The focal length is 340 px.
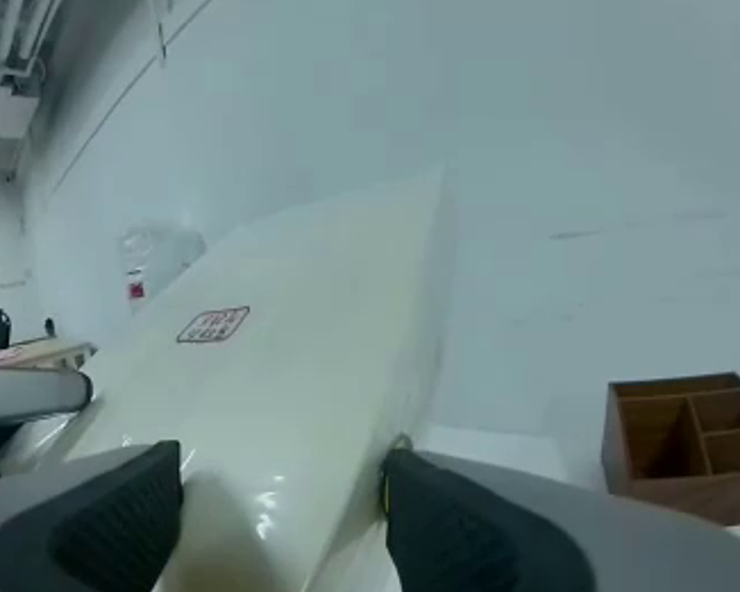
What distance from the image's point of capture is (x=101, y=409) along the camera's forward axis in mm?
138

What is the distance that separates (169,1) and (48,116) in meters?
2.393

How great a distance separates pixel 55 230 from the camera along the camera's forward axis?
2.298 metres

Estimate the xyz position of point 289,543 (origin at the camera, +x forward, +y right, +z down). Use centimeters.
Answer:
(9.0, -2.0, 7.5)

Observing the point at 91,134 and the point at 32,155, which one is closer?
the point at 91,134

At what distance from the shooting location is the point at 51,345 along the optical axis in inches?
82.26

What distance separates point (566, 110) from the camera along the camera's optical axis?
0.616m

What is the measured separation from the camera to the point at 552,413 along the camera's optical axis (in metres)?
0.742

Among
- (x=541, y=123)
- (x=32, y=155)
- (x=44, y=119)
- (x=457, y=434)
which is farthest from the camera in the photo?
(x=32, y=155)

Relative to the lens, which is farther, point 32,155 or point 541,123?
point 32,155

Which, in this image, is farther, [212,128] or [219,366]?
[212,128]

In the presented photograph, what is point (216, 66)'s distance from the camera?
3.245 ft

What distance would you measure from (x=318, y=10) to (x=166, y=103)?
0.831 metres

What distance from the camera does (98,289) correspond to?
188.7cm

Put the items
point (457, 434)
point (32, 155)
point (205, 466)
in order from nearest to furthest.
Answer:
1. point (205, 466)
2. point (457, 434)
3. point (32, 155)

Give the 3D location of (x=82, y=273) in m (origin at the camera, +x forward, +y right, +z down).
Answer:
(2.016, -2.172, -0.151)

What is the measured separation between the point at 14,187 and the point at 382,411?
19.434 ft

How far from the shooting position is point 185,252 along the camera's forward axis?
1175 mm

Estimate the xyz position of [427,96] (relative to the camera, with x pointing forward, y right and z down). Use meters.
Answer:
(0.728, 0.150, -0.450)

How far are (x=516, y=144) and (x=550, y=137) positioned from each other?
0.069 meters

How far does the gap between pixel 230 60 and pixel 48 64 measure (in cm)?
279.7

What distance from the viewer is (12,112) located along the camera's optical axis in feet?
5.480
